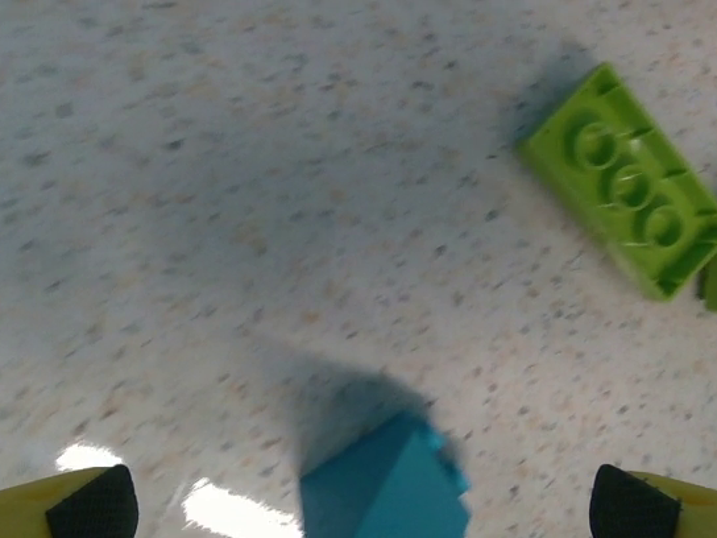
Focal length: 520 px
Query: Given the blue lego and the square lime brick at column 608, row 160, return the one closer to the camera.
Result: blue lego
Query: In this image, is the square lime brick at column 608, row 160 narrower than 0.8in?
Result: Nope.
